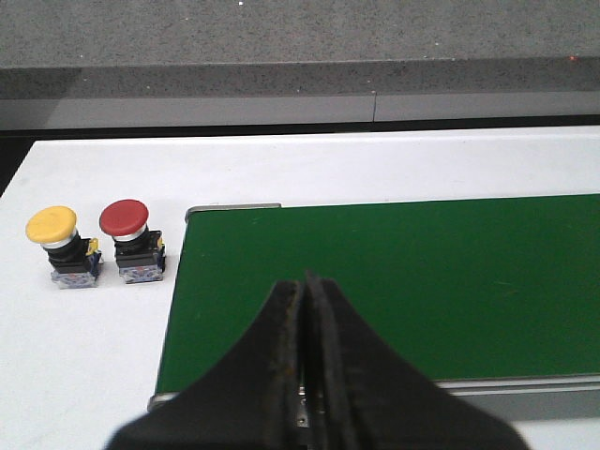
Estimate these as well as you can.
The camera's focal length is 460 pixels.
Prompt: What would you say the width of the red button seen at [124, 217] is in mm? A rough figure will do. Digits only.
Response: 37

